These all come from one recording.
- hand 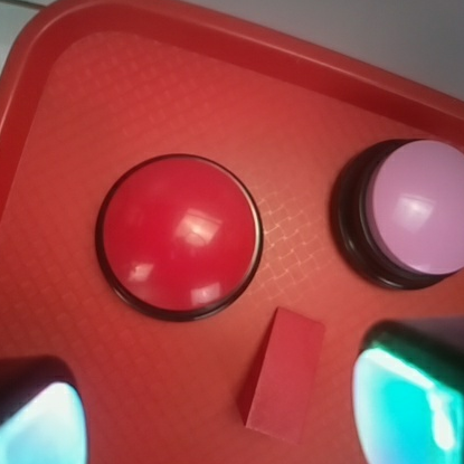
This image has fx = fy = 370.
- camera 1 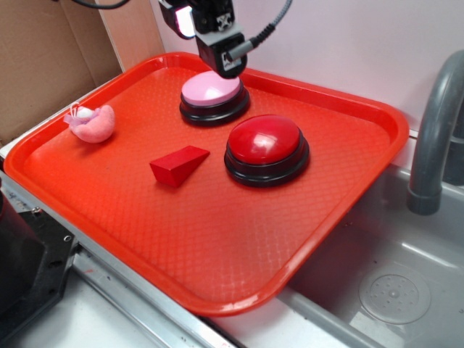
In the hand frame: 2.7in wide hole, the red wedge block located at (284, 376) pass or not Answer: yes
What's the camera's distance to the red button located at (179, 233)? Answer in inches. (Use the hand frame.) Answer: 7in
